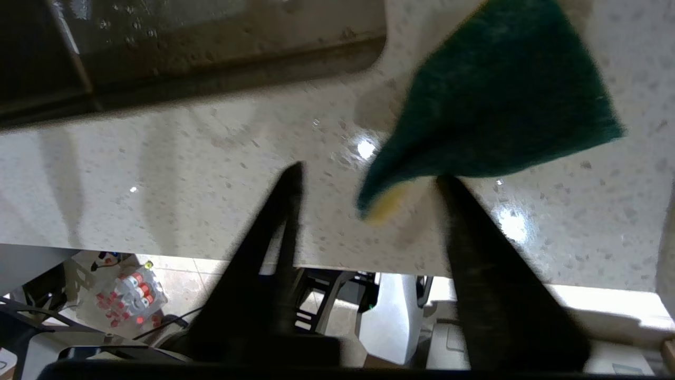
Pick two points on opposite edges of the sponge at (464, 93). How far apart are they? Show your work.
Real size ≈ 5.6 cm
Endpoints: (446, 39), (492, 176)
Apparent size = √((492 − 446)² + (176 − 39)²) = 145 px
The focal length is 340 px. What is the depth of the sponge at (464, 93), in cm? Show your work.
Distance from the camera = focal length × real size / apparent size = 340 × 5.6 / 145 = 13.1 cm
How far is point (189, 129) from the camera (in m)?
0.187
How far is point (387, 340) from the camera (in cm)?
102.9
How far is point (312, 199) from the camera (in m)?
0.178
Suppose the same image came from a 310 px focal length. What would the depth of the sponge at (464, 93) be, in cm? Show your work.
Distance from the camera = focal length × real size / apparent size = 310 × 5.6 / 145 = 12.0 cm
